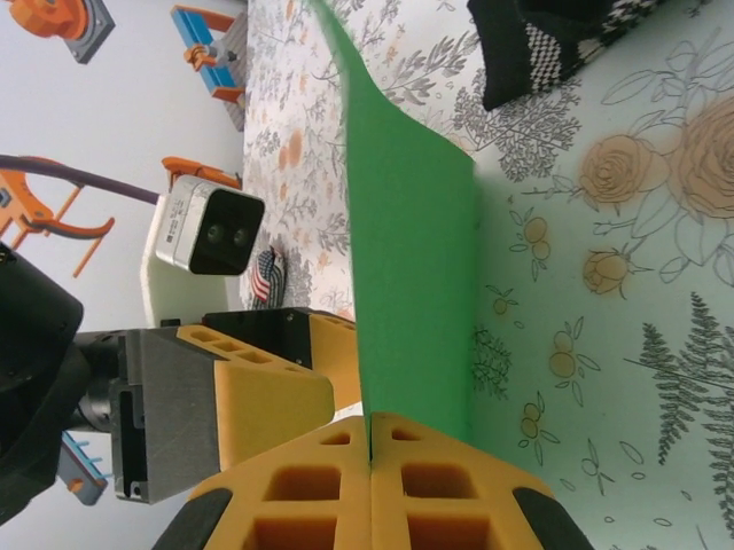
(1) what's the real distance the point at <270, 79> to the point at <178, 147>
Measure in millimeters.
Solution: roughly 229mm
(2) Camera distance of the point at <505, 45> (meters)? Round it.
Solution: roughly 0.22m
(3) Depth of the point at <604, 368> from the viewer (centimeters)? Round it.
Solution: roughly 18cm
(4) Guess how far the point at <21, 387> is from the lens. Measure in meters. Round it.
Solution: roughly 0.22m
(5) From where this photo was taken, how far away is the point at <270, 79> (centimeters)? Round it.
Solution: roughly 57cm
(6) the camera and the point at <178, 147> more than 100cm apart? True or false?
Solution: false
